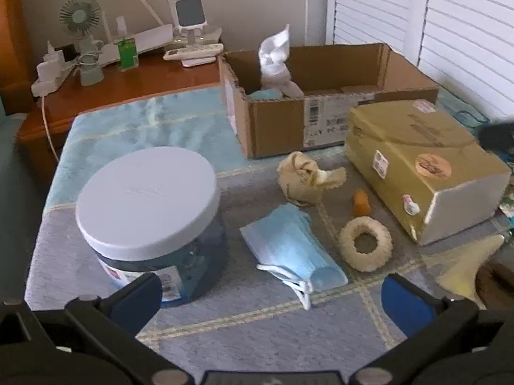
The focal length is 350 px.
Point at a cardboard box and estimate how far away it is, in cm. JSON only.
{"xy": [336, 78], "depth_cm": 45.2}
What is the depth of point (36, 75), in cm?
69.3
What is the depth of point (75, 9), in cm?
58.9
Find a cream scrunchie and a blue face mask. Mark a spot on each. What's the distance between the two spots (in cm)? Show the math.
Cream scrunchie: at (372, 260), depth ≈ 24.0 cm
Blue face mask: at (284, 246), depth ≈ 22.3 cm
Offset across the image ≈ 6.6 cm
Depth offset = 24.0 - 22.3 = 1.7 cm
Distance = √(offset across the image² + depth offset²) = √(6.6² + 1.7²) = 6.8 cm
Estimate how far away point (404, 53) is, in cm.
59.9
